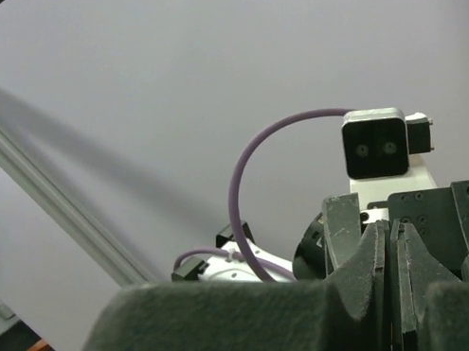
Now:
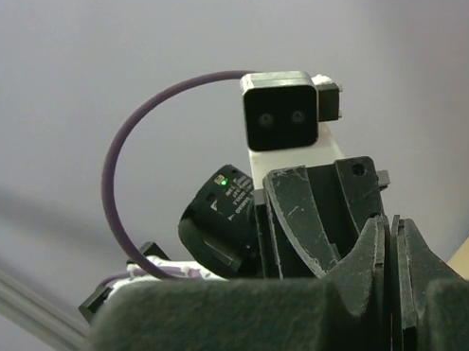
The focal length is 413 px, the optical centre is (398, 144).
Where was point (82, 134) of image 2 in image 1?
[178, 109]
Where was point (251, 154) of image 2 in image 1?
[351, 182]
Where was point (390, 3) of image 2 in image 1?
out of view
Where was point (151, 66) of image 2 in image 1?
[245, 52]
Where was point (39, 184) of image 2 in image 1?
[138, 150]
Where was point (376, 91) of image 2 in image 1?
[456, 99]
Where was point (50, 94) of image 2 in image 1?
[156, 69]
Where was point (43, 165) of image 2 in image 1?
[143, 133]
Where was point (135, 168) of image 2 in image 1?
[220, 147]
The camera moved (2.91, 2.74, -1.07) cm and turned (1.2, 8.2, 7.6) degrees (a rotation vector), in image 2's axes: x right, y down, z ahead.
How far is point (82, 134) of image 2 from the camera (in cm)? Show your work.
Match in image 1: (178, 109)
Lens distortion: too large to triangulate
Depth by eye ≈ 65.0 cm
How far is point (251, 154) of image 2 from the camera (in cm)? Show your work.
Match in image 1: (351, 182)
Lens distortion: small
Without the rotation = (351, 182) rotated by (-1.2, -8.2, -7.6) degrees = (296, 202)
Disparity in y = 202 − 154 = 48 px
Pixels from centre = 202 − 144 = 58 px
Depth = (focal length × move down − pixels from centre × move ahead) ÷ disparity = (413 × 2.74 − 58 × (-1.07)) ÷ 48 = (1131.62 − (-62.06)) ÷ 48 = 1193.68 ÷ 48 = 24.9 cm
